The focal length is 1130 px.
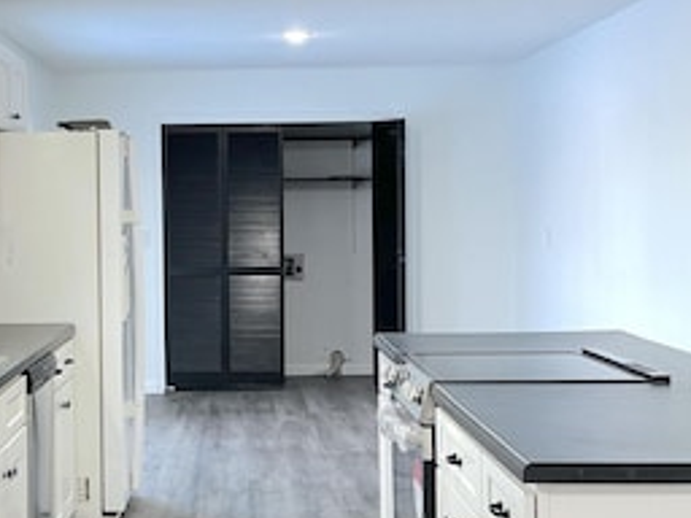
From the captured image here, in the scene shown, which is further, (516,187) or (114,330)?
(516,187)

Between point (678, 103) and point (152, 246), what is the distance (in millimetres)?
4044

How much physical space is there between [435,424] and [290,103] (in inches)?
217

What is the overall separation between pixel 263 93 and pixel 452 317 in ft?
7.01

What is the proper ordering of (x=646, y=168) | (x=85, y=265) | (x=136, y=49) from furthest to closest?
(x=136, y=49) > (x=646, y=168) > (x=85, y=265)

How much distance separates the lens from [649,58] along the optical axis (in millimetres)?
5821

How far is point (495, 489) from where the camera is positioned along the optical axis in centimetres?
237

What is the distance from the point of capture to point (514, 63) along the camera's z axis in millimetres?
8282

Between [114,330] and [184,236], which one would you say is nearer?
[114,330]

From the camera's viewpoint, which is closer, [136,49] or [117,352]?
[117,352]

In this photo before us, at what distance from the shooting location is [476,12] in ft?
19.8

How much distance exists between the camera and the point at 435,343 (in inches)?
153

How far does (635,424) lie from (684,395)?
1.57ft

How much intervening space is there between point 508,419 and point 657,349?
154 cm

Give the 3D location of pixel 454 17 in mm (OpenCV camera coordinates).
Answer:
(570, -1296, 6170)

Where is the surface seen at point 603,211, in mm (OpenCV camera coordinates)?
(1408, -264, 6513)

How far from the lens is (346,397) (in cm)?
803

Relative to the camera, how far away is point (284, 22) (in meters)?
6.09

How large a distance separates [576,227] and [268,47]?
7.10ft

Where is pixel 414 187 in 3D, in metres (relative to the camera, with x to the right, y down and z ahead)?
(0.48, -0.53, 8.40)

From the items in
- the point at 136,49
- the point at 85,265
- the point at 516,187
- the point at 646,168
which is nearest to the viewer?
the point at 85,265

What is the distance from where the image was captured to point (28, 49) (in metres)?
6.86

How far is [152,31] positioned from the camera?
6229mm
